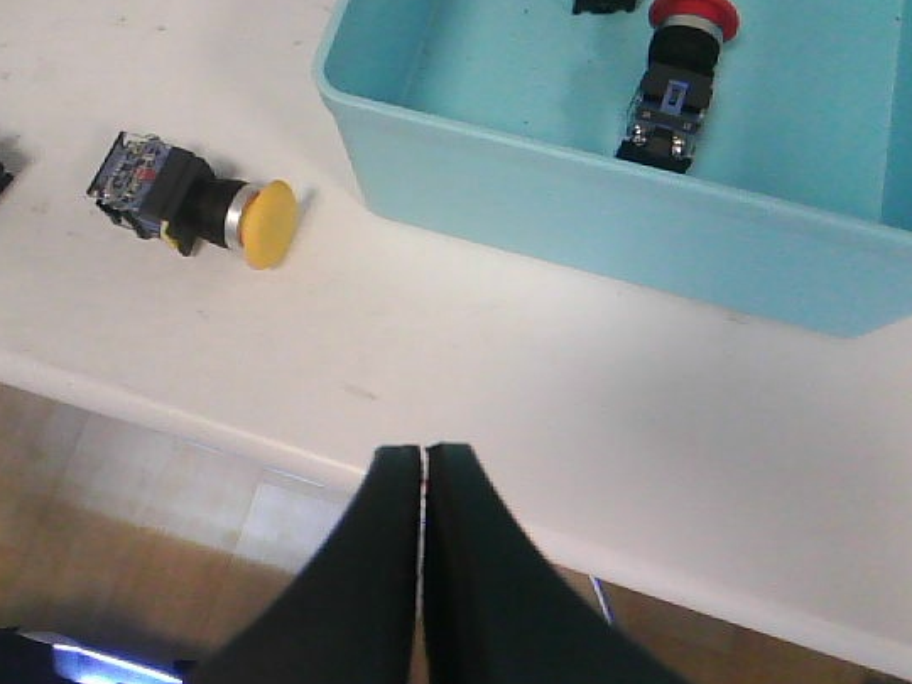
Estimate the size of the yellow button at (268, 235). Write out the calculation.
Real span ≈ 3.7 cm
Edges: (268, 184), (268, 267)
Span in pixels = 267 − 184 = 83 px
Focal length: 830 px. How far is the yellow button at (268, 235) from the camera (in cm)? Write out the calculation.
Distance = focal length × real span / span in pixels = 830 × 3.7 / 83 = 37.0 cm
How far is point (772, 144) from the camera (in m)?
0.392
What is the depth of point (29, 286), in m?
0.371
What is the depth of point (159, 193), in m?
0.353
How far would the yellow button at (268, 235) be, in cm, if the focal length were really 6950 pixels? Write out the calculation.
Distance = focal length × real span / span in pixels = 6950 × 3.7 / 83 = 309.8 cm
